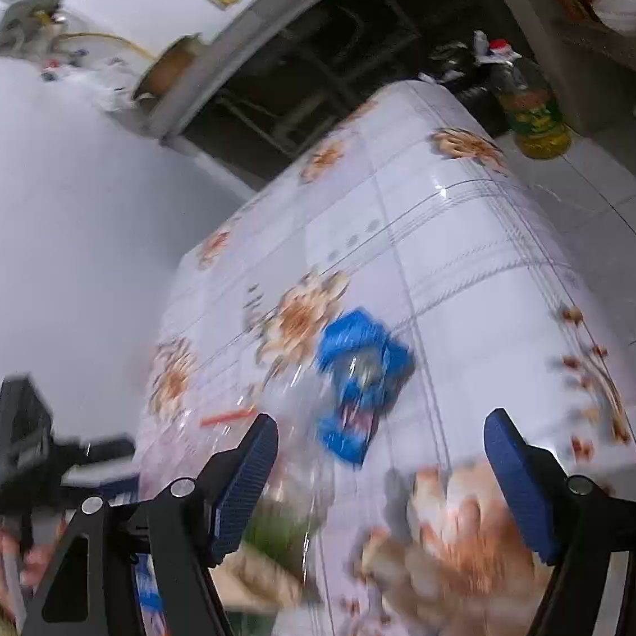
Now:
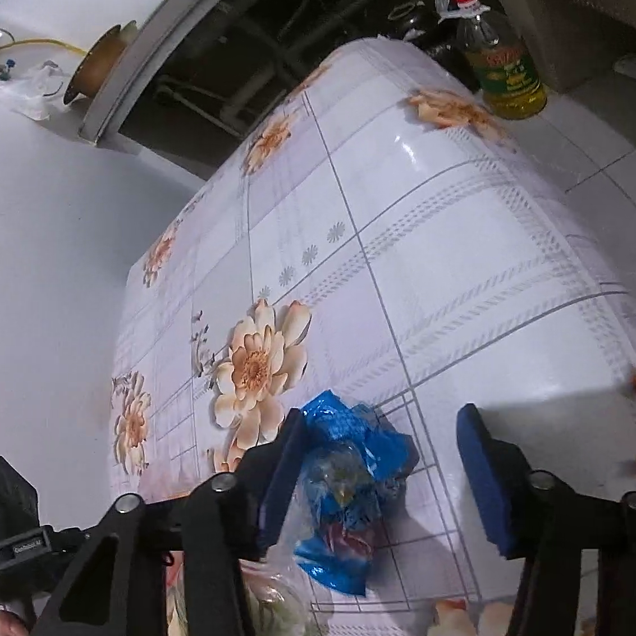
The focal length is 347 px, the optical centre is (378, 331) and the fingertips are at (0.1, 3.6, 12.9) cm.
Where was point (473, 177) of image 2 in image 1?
[470, 190]
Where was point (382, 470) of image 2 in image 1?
[391, 367]
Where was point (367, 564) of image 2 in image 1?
[366, 438]
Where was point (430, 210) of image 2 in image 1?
[439, 210]
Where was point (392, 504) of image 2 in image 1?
[391, 397]
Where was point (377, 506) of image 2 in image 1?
[382, 395]
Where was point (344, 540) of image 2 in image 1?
[354, 417]
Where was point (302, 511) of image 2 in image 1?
[329, 395]
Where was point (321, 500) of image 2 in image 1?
[346, 386]
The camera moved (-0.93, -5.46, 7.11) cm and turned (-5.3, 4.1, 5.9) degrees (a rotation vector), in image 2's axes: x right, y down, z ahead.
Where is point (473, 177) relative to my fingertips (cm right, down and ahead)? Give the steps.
In image 1: (470, 190)
Lens distortion: large, but it mostly cancels out here
Without the rotation = (470, 190) rotated by (5.3, -4.1, -5.9) degrees = (430, 146)
Parallax in x = 430 − 473 = -43 px
Pixels from centre = 430 − 378 = 52 px
Depth = (focal length × move right − pixels from centre × move ahead) / parallax = (347 × (-0.93) − 52 × 7.11) / (-43) = (-322.71 − 369.72) / (-43) = -692.43 / (-43) = 16.1 cm
Right of the camera ≈ 4.9 cm
Down from the camera ≈ -7.9 cm
From the fingertips = (right, down, depth) − fingertips = (4.9, -7.9, 16.1) − (0.1, 3.6, 12.9) = (4.8, -11.5, 3.2) cm
If I closed now, would that point be between the fingertips? no
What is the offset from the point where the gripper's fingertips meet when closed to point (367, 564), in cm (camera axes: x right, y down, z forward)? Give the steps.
In image 1: (366, 438)
Lens distortion: too large to triangulate
Estimated depth ≈ 12.4 cm
Right of the camera ≈ -0.5 cm
Down from the camera ≈ 10.0 cm
From the fingertips = (right, down, depth) − fingertips = (-0.5, 10.0, 12.4) − (0.1, 3.6, 12.9) = (-0.6, 6.4, -0.5) cm
If I closed now, would that point be between the fingertips? no
